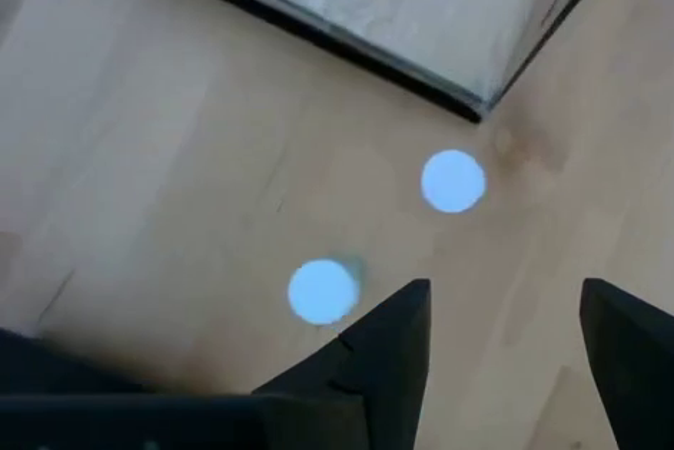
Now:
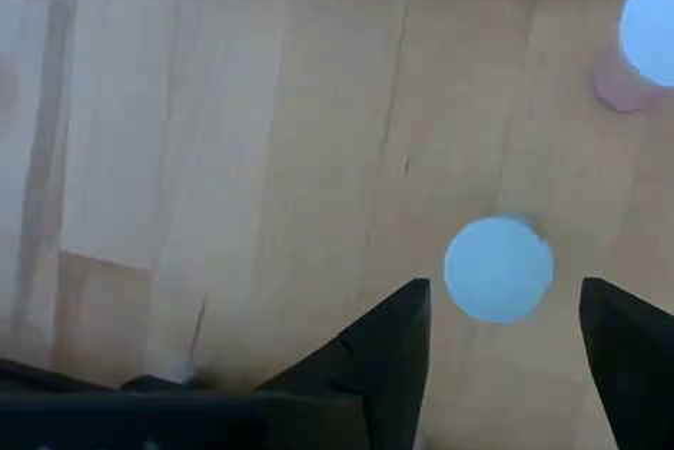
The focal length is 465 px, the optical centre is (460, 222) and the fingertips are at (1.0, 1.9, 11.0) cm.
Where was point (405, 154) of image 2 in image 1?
[281, 198]
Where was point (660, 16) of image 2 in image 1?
[441, 174]
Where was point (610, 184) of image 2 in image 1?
[418, 253]
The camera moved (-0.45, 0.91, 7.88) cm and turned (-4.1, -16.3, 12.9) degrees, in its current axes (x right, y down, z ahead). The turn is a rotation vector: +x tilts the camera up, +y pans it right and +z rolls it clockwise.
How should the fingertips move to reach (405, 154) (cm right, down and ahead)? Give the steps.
Match in image 1: (281, 198)
Lens distortion: small
Corrected for the turn = (281, 198) rotated by (4.1, 16.3, -12.9) degrees = (416, 191)
Shift in y = 191 - 154 = 37 px
Pixels from centre = 191 - 222 = -31 px
Depth = (focal length * move down - pixels from centre * move ahead) / shift = (465 * 0.91 - (-31) * 7.88) / 37 = (423.15 - (-244.28)) / 37 = 667.43 / 37 = 18.0 cm
Right of the camera = (x - centre x) * depth / focal length = (405 - 460) * 18.0 / 465 = -2.1 cm
Down from the camera = (y - centre y) * depth / focal length = (154 - 222) * 18.0 / 465 = -2.6 cm
From the fingertips = (right, down, depth) - fingertips = (-2.1, -2.6, 18.0) - (1.0, 1.9, 11.0) = (-3.1, -4.5, 7.0) cm
If I closed now, would that point be between the fingertips? no
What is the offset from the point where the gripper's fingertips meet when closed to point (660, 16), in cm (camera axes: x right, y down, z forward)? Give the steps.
Match in image 1: (441, 174)
Lens distortion: small
Corrected for the turn = (441, 174) rotated by (4.1, 16.3, -12.9) degrees = (560, 129)
Shift in y = 129 - 16 = 113 px
Pixels from centre = 129 - 222 = -93 px
Depth = (focal length * move down - pixels from centre * move ahead) / shift = (465 * 0.91 - (-93) * 7.88) / 113 = (423.15 - (-732.84)) / 113 = 1155.99 / 113 = 10.2 cm
Right of the camera = (x - centre x) * depth / focal length = (660 - 460) * 10.2 / 465 = 4.4 cm
Down from the camera = (y - centre y) * depth / focal length = (16 - 222) * 10.2 / 465 = -4.5 cm
From the fingertips = (right, down, depth) - fingertips = (4.4, -4.5, 10.2) - (1.0, 1.9, 11.0) = (3.4, -6.4, -0.8) cm
If I closed now, would that point be between the fingertips? no
